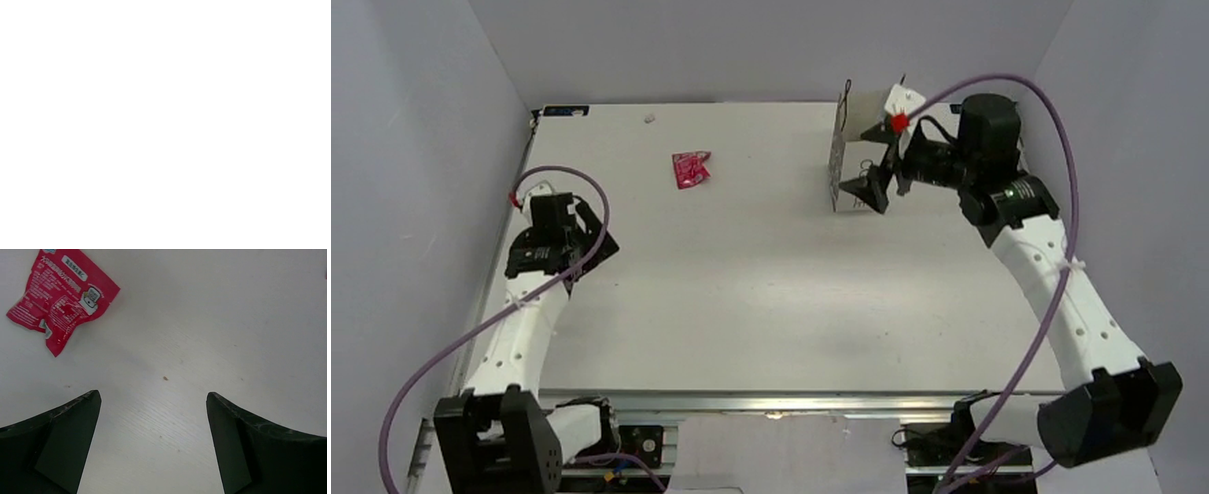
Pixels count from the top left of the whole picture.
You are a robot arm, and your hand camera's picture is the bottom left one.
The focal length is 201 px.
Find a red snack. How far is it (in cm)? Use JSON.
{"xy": [59, 297], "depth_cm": 20.9}
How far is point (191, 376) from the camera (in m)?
0.261
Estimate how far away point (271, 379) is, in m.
0.279
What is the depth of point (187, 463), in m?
0.282
